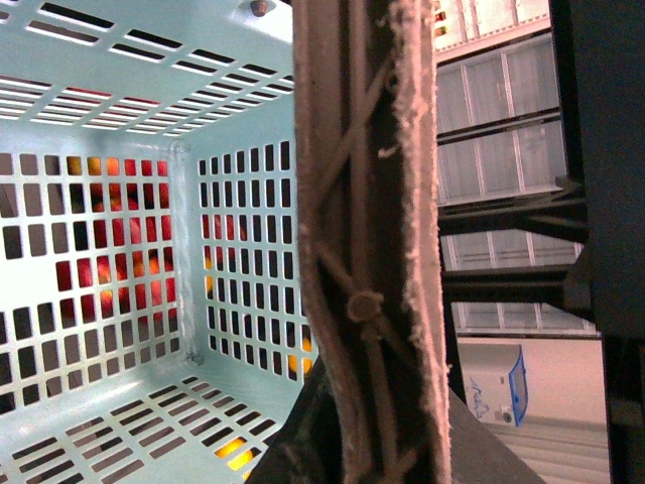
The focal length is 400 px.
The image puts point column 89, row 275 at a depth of 30.7 cm.
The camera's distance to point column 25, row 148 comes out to 26.6 cm.
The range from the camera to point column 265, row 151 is 29.9 cm.
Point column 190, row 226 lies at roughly 35.6 cm from the camera.
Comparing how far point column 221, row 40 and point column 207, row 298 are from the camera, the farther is point column 207, row 298.
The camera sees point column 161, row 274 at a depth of 34.7 cm.
